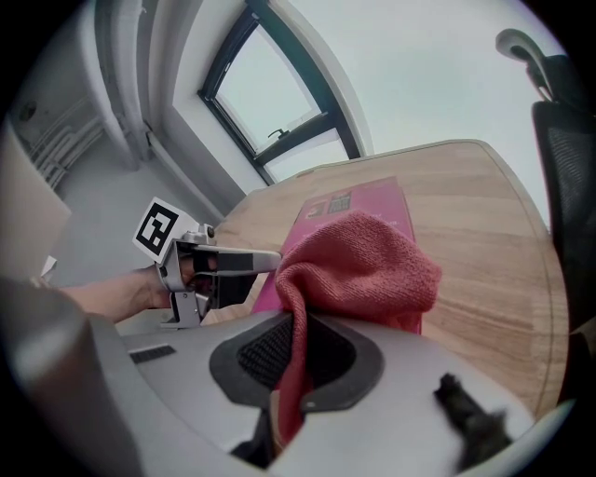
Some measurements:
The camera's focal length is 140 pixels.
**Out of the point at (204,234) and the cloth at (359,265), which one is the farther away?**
The point at (204,234)

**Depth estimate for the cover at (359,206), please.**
17.0cm

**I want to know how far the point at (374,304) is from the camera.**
7.5cm

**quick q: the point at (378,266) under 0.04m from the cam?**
Nope

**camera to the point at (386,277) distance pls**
8.1cm

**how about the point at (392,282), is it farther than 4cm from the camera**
Yep

